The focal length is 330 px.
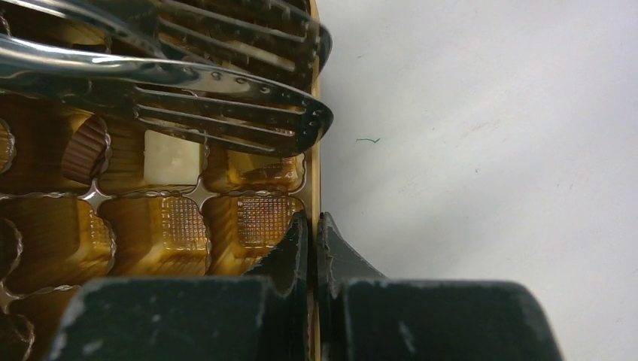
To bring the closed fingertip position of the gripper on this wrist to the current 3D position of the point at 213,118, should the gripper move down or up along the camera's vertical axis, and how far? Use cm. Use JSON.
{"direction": "up", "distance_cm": 3.8}

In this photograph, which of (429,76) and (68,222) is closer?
(68,222)

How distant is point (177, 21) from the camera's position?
106 millimetres

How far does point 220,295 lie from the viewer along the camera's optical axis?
0.109ft

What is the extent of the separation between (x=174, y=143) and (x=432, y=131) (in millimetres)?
170

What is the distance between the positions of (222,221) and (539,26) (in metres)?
0.272

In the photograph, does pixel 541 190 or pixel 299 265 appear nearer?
pixel 299 265

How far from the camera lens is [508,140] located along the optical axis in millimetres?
241

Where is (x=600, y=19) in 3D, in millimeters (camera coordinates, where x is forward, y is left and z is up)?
(254, -222, 128)

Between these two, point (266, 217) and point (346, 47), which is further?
point (346, 47)

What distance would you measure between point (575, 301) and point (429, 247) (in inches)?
4.97

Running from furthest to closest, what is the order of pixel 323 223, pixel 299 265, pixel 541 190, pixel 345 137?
pixel 541 190 > pixel 345 137 > pixel 323 223 > pixel 299 265

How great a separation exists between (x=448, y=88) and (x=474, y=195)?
8.0cm

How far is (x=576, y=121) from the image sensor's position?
0.818 ft

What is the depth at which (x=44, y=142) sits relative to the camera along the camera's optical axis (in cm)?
15.1

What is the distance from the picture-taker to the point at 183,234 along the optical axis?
0.178 metres

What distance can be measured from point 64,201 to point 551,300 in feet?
1.060

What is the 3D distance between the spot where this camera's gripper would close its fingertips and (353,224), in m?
0.078

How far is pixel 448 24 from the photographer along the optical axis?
23.6cm

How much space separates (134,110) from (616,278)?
341 mm

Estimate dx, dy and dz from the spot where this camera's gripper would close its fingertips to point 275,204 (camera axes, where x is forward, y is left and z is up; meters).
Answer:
(0.027, 0.021, 0.004)

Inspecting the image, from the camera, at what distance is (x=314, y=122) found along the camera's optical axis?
11.2cm

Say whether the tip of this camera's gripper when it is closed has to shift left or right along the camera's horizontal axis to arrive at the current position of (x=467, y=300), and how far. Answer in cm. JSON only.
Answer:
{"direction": "right", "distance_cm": 1.7}

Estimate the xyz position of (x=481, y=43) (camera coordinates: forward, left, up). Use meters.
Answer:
(0.239, -0.122, 0.102)

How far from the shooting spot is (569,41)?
25.0 cm

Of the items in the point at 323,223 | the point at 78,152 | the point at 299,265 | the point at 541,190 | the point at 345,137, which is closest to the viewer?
the point at 299,265

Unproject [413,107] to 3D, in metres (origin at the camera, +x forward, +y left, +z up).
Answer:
(0.231, -0.068, 0.052)
